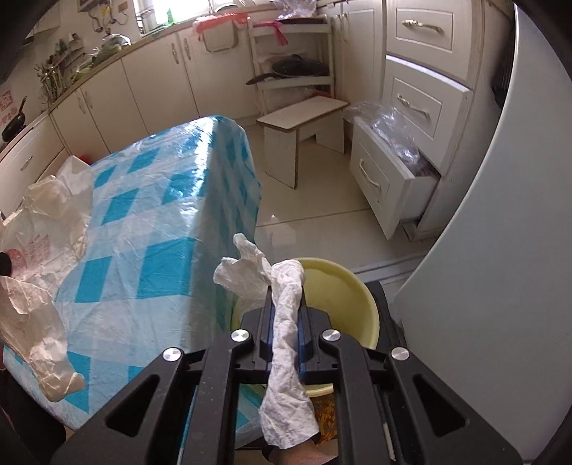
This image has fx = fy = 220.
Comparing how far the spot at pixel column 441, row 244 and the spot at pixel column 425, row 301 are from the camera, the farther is the spot at pixel column 425, row 301.
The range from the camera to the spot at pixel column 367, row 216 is 0.728 meters.
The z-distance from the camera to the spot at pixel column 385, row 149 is 0.473 meters.
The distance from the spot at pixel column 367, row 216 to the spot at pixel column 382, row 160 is 0.265 meters.
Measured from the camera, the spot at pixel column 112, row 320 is 0.137 meters away.
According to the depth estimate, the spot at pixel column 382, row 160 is 0.495 meters from the camera.
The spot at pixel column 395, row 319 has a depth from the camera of 0.490 meters.
